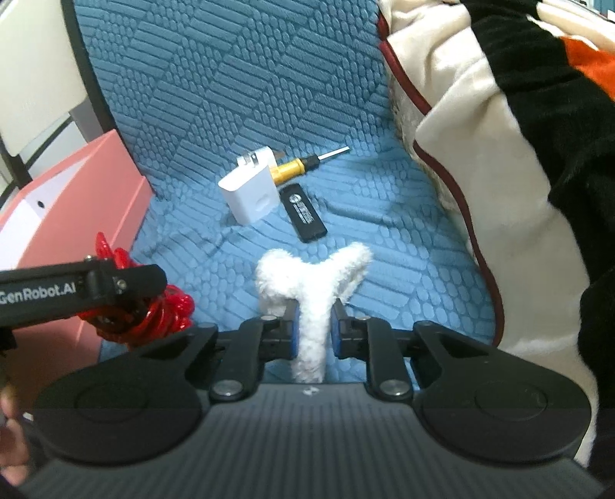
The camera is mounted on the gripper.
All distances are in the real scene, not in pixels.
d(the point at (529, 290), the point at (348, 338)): 13.5 cm
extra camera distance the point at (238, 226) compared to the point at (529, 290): 15.3 cm
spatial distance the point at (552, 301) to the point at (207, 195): 37.8 cm
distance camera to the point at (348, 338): 9.3 cm
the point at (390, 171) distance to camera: 31.7 cm
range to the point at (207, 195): 35.8 cm
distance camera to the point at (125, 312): 14.2 cm
